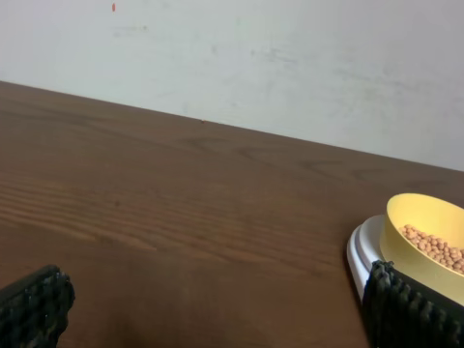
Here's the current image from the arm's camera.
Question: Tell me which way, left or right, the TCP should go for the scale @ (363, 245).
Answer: Right.

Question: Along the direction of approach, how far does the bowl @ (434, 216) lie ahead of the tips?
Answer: 22.1 cm.

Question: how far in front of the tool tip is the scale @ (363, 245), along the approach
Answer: 19.5 cm.

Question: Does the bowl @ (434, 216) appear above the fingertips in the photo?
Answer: Yes.

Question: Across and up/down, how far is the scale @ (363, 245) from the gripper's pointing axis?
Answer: Right 15.1 cm, down 14.0 cm.

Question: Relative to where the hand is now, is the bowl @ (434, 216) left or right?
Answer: Right.

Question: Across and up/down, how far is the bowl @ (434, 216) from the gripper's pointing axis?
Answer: Right 23.7 cm, down 12.1 cm.

